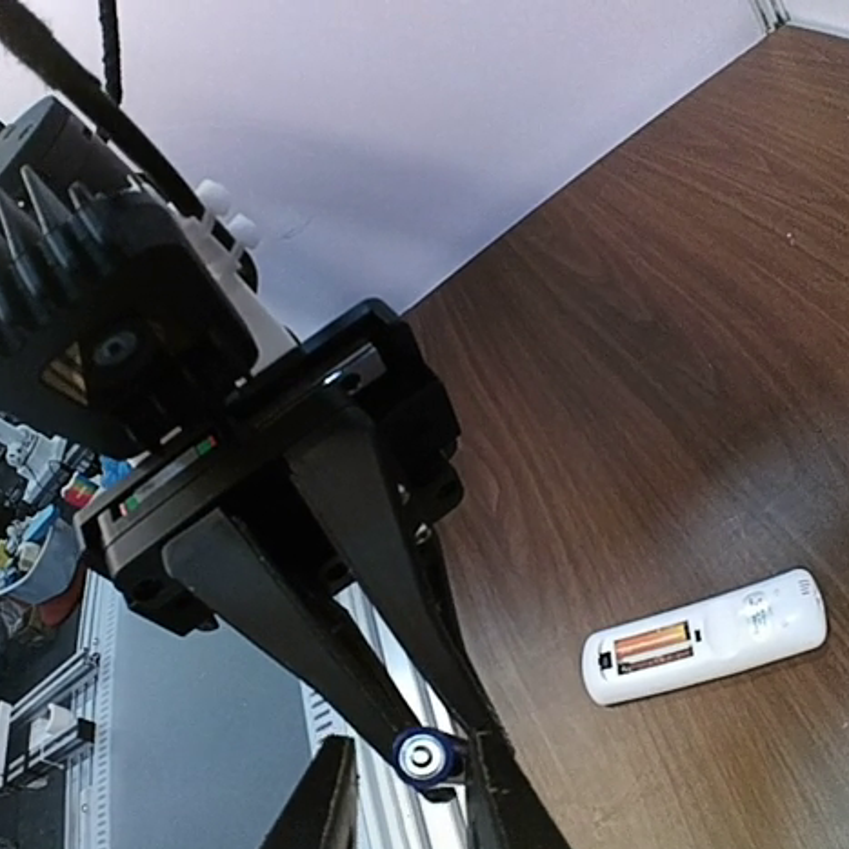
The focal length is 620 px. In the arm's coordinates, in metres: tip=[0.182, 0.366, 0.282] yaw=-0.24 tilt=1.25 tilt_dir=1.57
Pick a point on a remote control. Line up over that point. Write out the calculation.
Remote control: pixel (746, 628)
Spot straight below the gripper: (456, 774)
Gap right in the image ≈ 0.041 m
Gap up in the image ≈ 0.093 m
Image right, in the arm's axes = (cos(yaw), sin(yaw)) = (cos(-0.24), sin(-0.24)) = (0.971, -0.238)
Image up, in the arm's axes = (-sin(yaw), cos(yaw)) = (0.238, 0.971)
Move = gap right × image right + gap up × image up = 0.041 × (0.971, -0.238) + 0.093 × (0.238, 0.971) = (0.062, 0.081) m
Target = tip + move = (0.182, 0.366) + (0.062, 0.081) = (0.244, 0.447) m
Length of the move = √(0.062² + 0.081²) = 0.102 m
Lined up before the move (within 0.02 m)? 0.102 ≥ 0.02, so no
